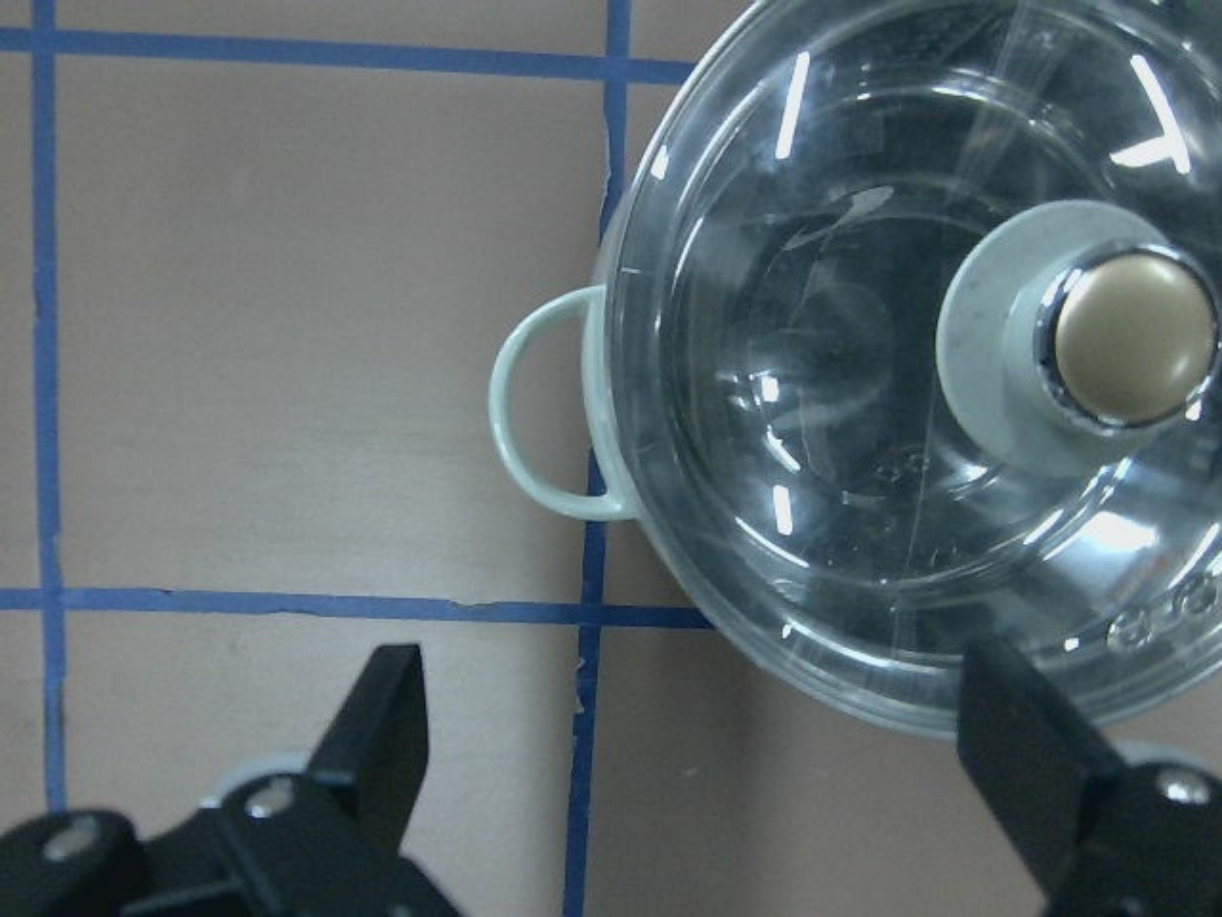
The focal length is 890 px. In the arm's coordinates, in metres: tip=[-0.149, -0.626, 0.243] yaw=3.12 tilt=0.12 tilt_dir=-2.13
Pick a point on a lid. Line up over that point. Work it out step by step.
Lid: at (884, 491)
Spot straight below the gripper: (650, 548)
Error right in the image: about 0.097 m
Error up in the image: about 0.005 m
Image right, in the arm's axes = (cos(yaw), sin(yaw)) = (cos(3.12), sin(3.12)) = (-1.000, 0.022)
Image up, in the arm's axes = (-sin(yaw), cos(yaw)) = (-0.022, -1.000)
Move = error right * image right + error up * image up = 0.097 * (-1.000, 0.022) + 0.005 * (-0.022, -1.000) = (-0.097, -0.003) m
Target = tip + move = (-0.149, -0.626) + (-0.097, -0.003) = (-0.246, -0.629) m
Distance to move = sqrt((-0.097)^2 + (-0.003)^2) = 0.097 m
Lined up already (within 0.02 m)? 0.097 >= 0.02, so no
